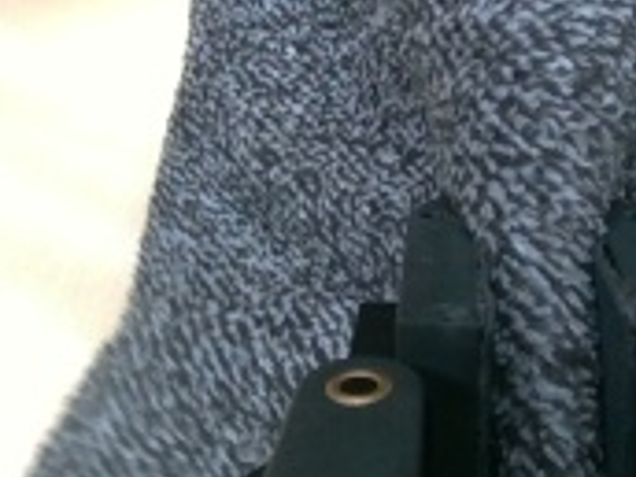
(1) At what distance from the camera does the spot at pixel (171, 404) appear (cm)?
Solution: It's roughly 10.4 centimeters from the lens.
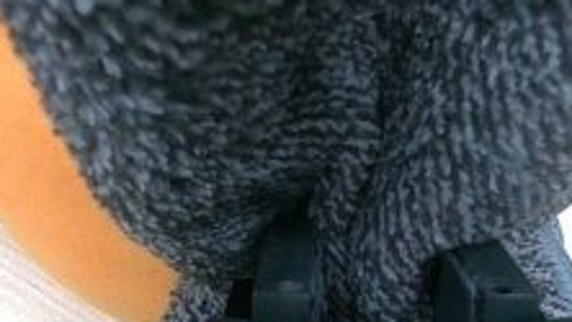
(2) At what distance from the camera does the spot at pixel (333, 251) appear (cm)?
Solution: It's roughly 8.6 centimeters from the lens.
